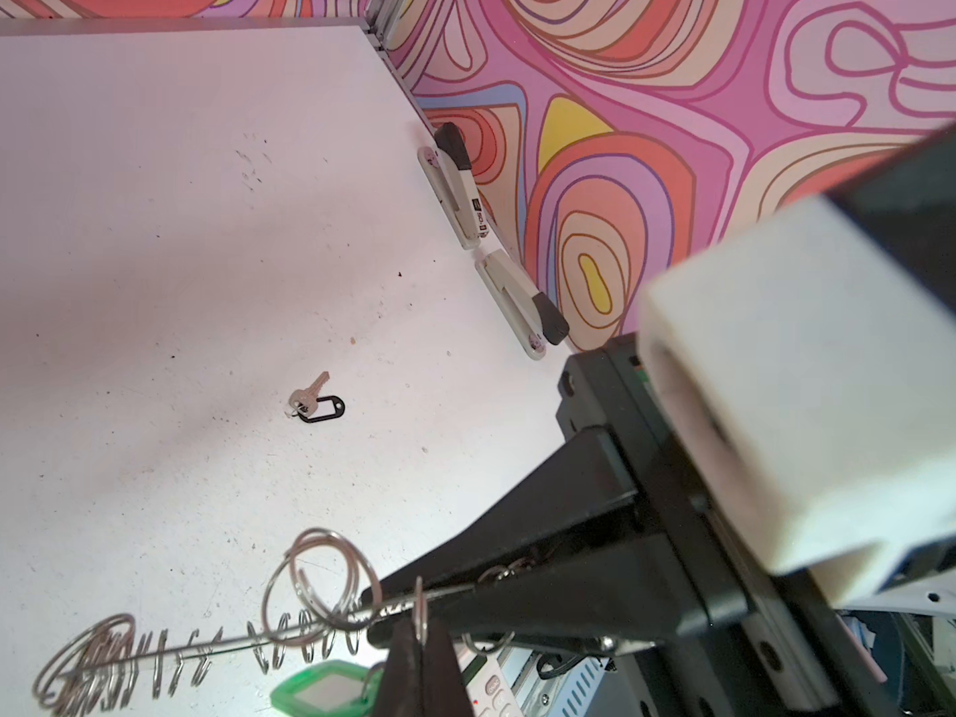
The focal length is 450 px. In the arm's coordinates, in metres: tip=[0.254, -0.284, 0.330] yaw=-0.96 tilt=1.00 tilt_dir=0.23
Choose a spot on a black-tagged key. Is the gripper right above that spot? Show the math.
Black-tagged key: pixel (308, 405)
Where the gripper would land: (205, 627)
Error right in the image ~ 0.060 m
Error up in the image ~ 0.182 m
Image right, in the arm's axes = (cos(yaw), sin(yaw)) = (cos(-0.96), sin(-0.96)) = (0.574, -0.819)
Image up, in the arm's axes = (-sin(yaw), cos(yaw)) = (0.819, 0.574)
Move = error right * image right + error up * image up = 0.060 * (0.574, -0.819) + 0.182 * (0.819, 0.574) = (0.183, 0.055) m
Target = tip + move = (0.254, -0.284) + (0.183, 0.055) = (0.437, -0.229) m
Distance to move = sqrt(0.183**2 + 0.055**2) = 0.191 m
Lined up (within 0.02 m)? 0.191 >= 0.02, so no
